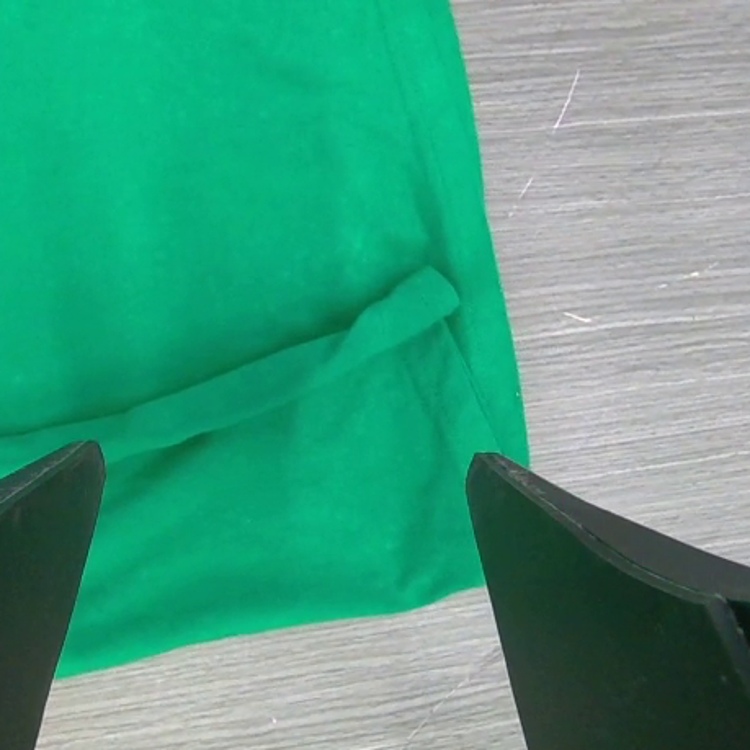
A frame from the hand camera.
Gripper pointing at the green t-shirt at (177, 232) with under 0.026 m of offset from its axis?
no
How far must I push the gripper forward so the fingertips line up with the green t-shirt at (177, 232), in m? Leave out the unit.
0.132
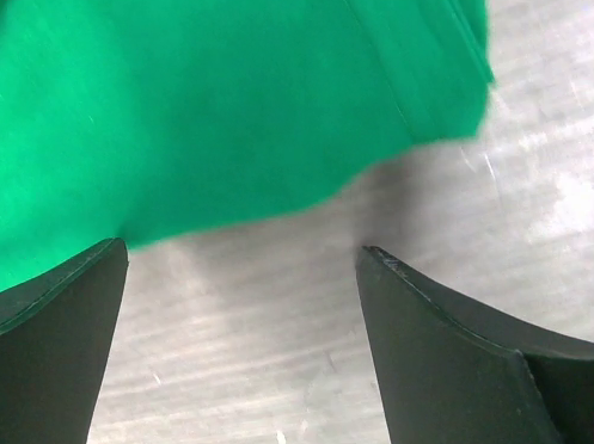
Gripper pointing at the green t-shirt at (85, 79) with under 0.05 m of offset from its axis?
no
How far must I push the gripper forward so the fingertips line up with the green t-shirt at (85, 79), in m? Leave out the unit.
0.048
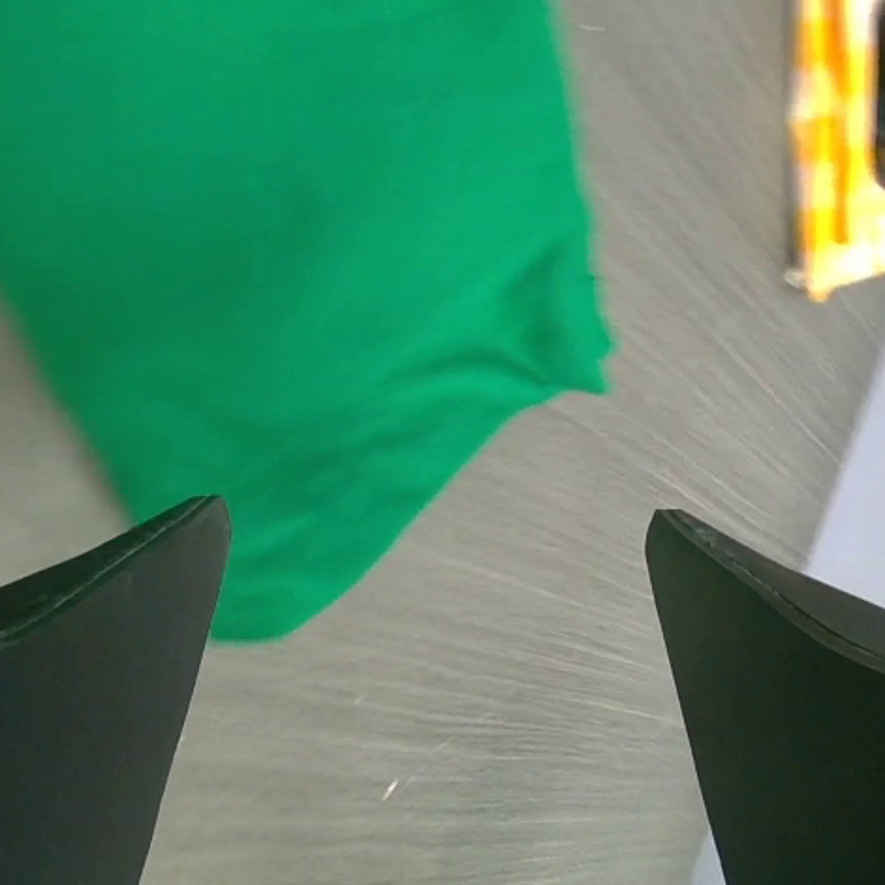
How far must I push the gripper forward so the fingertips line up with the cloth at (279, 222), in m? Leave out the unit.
0.090
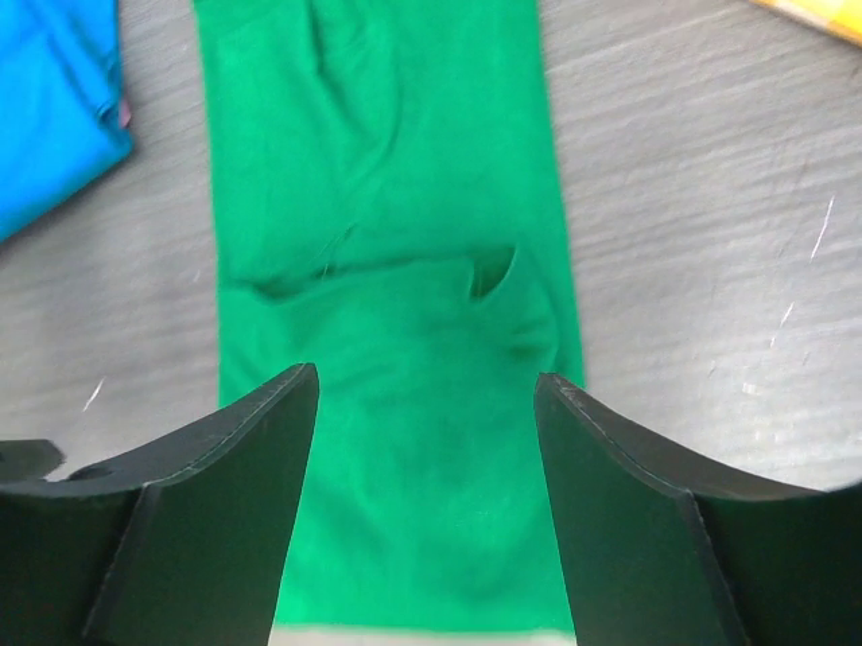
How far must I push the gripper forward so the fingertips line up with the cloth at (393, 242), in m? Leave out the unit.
0.134
